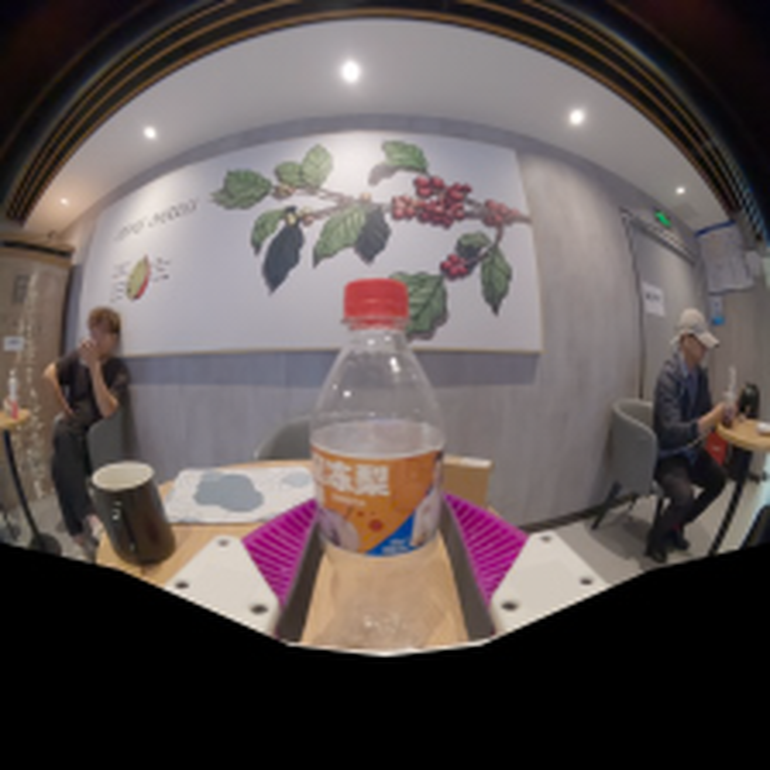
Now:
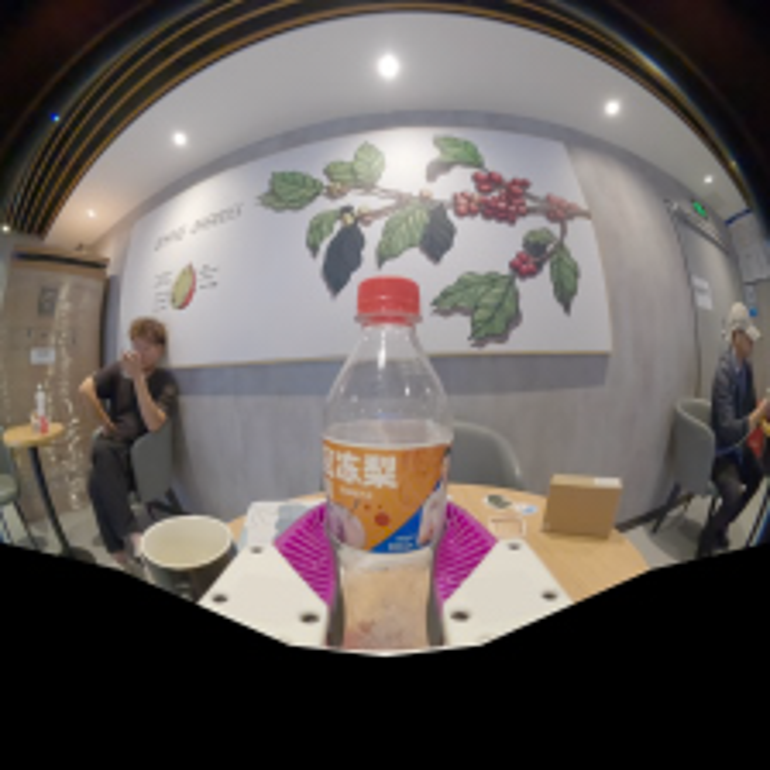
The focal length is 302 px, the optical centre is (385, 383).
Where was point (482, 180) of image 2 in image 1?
[423, 184]
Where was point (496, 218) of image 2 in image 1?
[432, 221]
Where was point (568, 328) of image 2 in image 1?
[496, 327]
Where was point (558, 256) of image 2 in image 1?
[491, 259]
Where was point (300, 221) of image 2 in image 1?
[247, 219]
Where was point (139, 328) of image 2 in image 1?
[96, 317]
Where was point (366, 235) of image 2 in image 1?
[305, 235]
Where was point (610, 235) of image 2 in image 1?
[550, 240]
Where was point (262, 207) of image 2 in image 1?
[215, 204]
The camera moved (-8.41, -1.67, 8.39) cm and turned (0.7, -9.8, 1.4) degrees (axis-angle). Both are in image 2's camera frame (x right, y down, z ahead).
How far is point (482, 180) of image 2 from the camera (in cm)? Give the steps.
Same point in image 1: (423, 184)
Lens distortion: too large to triangulate
Estimated depth ~ 110.2 cm
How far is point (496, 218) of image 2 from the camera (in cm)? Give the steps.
Same point in image 1: (432, 221)
Lens distortion: too large to triangulate
Estimated depth ~ 112.1 cm
